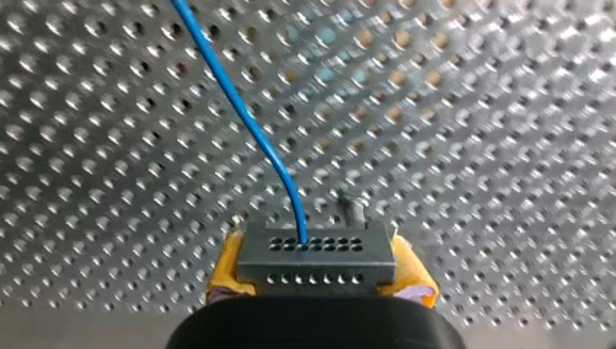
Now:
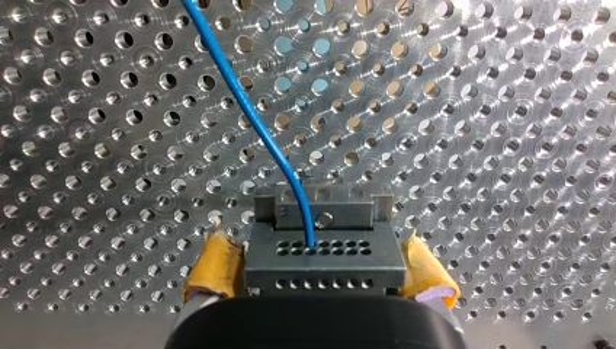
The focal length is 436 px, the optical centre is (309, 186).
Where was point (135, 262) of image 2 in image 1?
[156, 267]
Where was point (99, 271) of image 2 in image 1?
[123, 275]
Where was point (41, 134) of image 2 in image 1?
[69, 153]
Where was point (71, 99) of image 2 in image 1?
[96, 122]
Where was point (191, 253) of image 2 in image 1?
[207, 259]
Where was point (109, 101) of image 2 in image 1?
[130, 124]
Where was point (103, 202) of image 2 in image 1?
[126, 214]
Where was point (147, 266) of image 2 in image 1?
[167, 271]
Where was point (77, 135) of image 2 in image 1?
[102, 155]
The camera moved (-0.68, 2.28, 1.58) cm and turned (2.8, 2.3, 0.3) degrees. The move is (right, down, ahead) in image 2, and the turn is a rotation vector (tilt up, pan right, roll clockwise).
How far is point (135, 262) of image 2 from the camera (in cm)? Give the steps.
In image 1: (156, 267)
Lens distortion: small
With the camera's turn undone = (156, 267) rotated by (-2.8, -2.3, -0.3) degrees = (135, 292)
Parallax in y = 292 - 262 = 30 px
Pixels from centre = 292 - 186 = 106 px
Depth = (focal length * move down - pixels from centre * move ahead) / parallax = (436 * 2.28 - 106 * 1.58) / 30 = (994.08 - 167.48) / 30 = 826.6 / 30 = 27.6 cm
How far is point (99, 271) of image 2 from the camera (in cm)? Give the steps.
In image 1: (123, 275)
Lens distortion: small
With the camera's turn undone = (123, 275) rotated by (-2.8, -2.3, -0.3) degrees = (100, 300)
Parallax in y = 300 - 271 = 29 px
Pixels from centre = 300 - 186 = 114 px
Depth = (focal length * move down - pixels from centre * move ahead) / parallax = (436 * 2.28 - 114 * 1.58) / 29 = (994.08 - 180.12) / 29 = 813.96 / 29 = 28.1 cm
